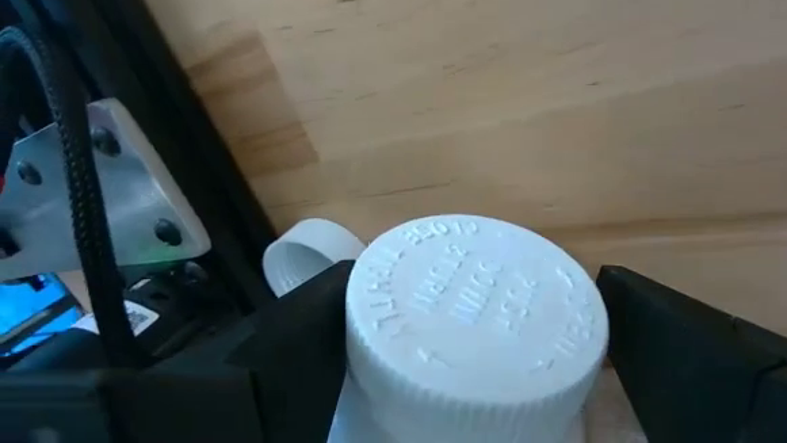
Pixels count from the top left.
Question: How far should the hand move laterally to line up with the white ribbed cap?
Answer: Should be 3 millimeters to the left.

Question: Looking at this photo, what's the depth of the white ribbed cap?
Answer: About 84 millimeters from the camera.

